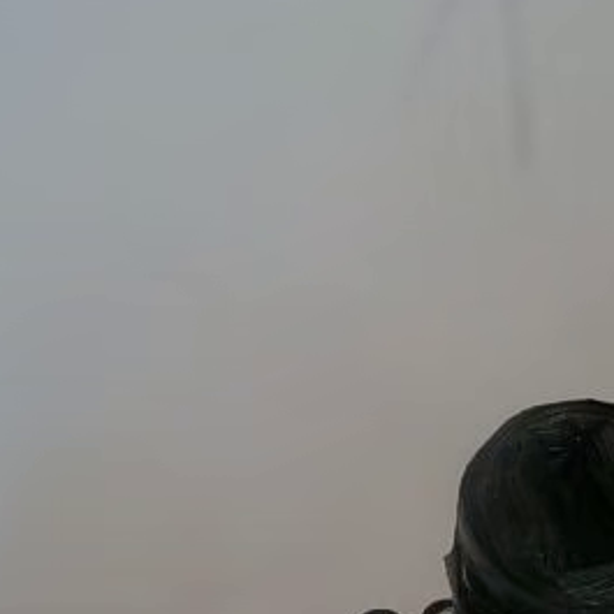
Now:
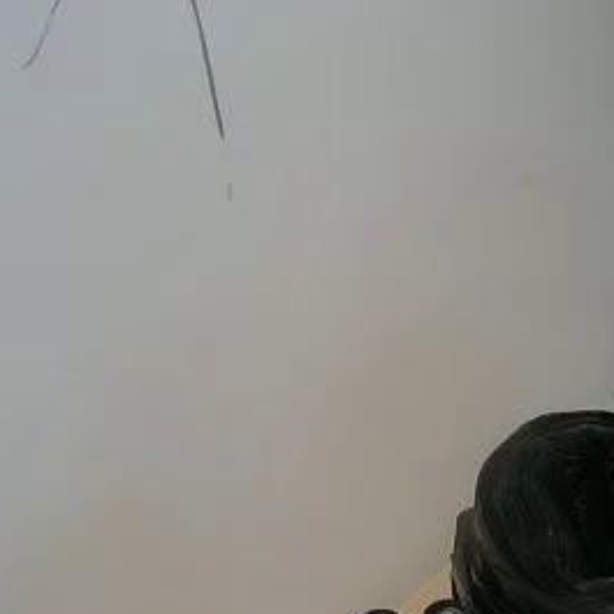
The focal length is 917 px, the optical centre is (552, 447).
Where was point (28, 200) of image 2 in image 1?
[386, 218]
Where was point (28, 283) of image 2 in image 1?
[376, 285]
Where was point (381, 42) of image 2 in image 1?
out of view
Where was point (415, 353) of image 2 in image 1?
out of view
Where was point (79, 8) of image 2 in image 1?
[441, 66]
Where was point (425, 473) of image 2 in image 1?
out of view
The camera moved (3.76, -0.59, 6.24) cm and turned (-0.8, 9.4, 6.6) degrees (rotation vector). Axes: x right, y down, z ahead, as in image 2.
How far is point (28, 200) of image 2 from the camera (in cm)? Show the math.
In image 1: (386, 218)
Lens distortion: too large to triangulate
Depth ≈ 32.7 cm
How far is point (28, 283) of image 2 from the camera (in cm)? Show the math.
In image 1: (376, 285)
Lens distortion: too large to triangulate
Depth ≈ 33.1 cm
